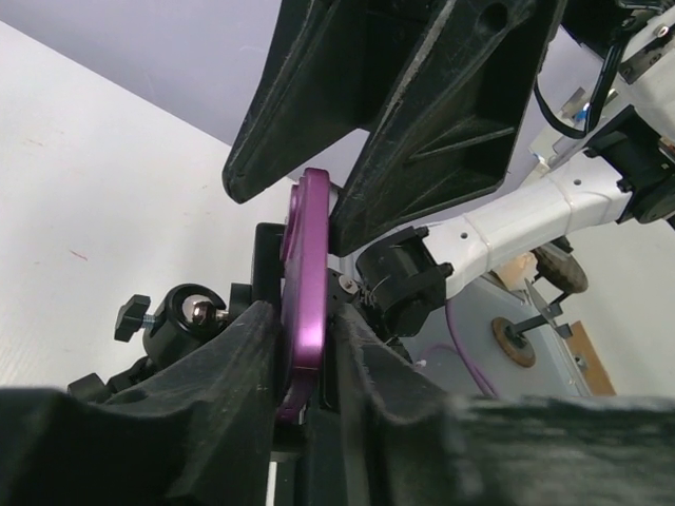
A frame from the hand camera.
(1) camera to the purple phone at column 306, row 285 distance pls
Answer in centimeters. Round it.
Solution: About 12 centimeters from the camera.
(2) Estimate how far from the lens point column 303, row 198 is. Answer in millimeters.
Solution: 134 millimeters, roughly.
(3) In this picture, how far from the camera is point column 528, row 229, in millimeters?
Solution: Its depth is about 434 millimeters.
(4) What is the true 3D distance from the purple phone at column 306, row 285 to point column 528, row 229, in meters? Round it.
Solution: Best guess: 0.37 meters.
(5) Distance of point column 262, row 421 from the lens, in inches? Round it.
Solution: 4 inches, roughly.
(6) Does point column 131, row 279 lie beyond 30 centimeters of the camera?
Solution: yes
